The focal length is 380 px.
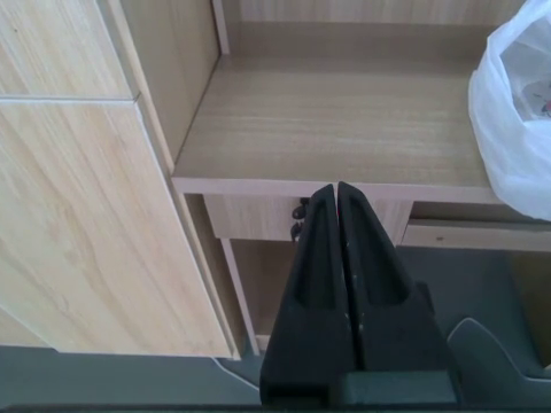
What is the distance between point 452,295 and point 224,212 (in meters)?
0.88

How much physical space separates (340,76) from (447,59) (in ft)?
0.68

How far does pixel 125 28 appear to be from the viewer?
1.204ft

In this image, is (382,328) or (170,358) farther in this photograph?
(170,358)

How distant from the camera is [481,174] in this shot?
477 mm

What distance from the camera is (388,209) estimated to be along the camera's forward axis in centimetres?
52.4

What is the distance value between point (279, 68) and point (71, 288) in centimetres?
55.2

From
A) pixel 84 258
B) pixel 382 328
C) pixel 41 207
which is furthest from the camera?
pixel 84 258

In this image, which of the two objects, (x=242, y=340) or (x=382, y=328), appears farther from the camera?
(x=242, y=340)

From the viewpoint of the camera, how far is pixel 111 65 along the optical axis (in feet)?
1.25

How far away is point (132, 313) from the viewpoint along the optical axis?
2.553 feet

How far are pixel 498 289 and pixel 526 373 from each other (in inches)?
9.77

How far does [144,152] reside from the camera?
1.501 feet

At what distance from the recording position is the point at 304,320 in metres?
0.07

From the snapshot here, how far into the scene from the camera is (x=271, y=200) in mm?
521

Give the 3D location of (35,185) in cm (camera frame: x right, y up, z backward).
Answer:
(-31.5, 2.7, -51.0)

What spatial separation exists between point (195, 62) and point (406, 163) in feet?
1.13

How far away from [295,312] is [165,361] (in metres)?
1.03

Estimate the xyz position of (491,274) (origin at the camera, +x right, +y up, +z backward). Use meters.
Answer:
(0.700, -0.222, -1.154)

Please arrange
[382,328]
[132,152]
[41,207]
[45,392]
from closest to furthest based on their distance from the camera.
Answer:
1. [382,328]
2. [132,152]
3. [41,207]
4. [45,392]

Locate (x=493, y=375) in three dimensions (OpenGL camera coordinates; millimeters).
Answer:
(596, -464, -970)

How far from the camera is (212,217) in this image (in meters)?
0.56

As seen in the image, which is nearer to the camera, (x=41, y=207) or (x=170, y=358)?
(x=41, y=207)
